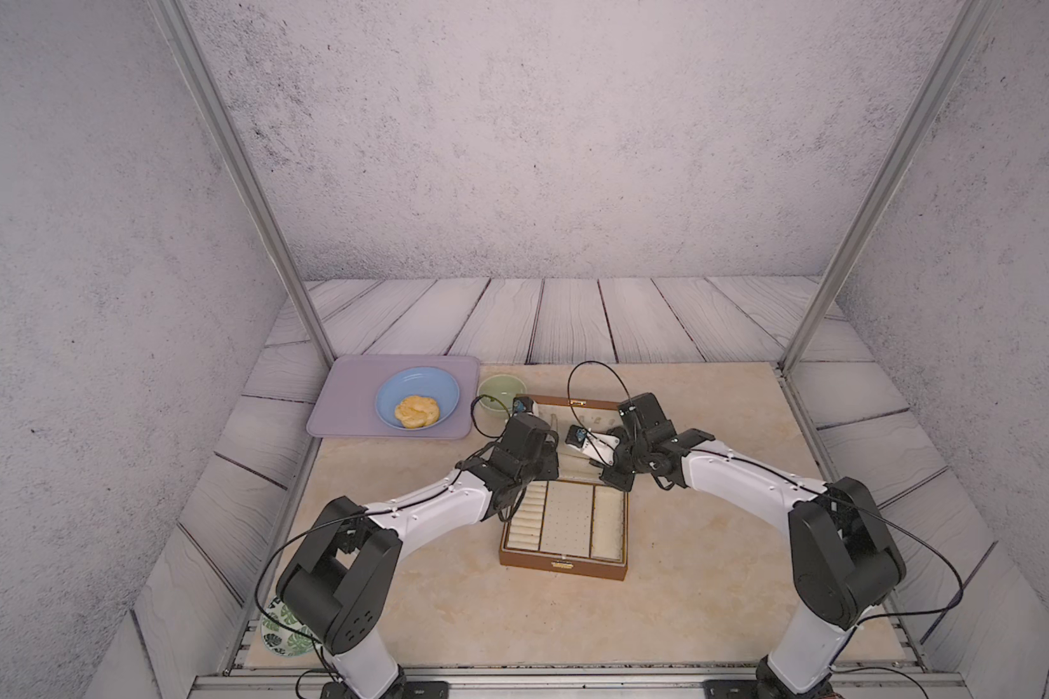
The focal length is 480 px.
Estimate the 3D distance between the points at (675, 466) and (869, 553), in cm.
23.5
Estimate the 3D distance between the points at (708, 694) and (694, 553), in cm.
23.7
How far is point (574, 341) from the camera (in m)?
1.216
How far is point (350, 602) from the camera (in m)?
0.454
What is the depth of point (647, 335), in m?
1.197
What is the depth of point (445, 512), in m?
0.568
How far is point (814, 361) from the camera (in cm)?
117.1
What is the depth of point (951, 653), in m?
0.792
